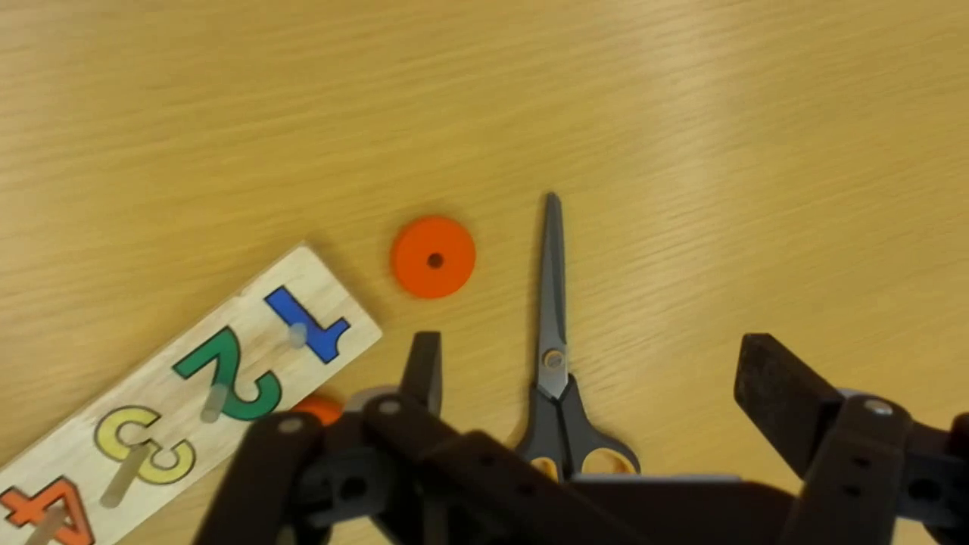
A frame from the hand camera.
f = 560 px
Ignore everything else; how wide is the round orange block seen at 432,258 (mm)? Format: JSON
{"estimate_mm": 36}
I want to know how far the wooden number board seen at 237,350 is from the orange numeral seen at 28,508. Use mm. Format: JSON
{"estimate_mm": 107}
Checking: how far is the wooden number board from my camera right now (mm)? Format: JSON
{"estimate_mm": 234}
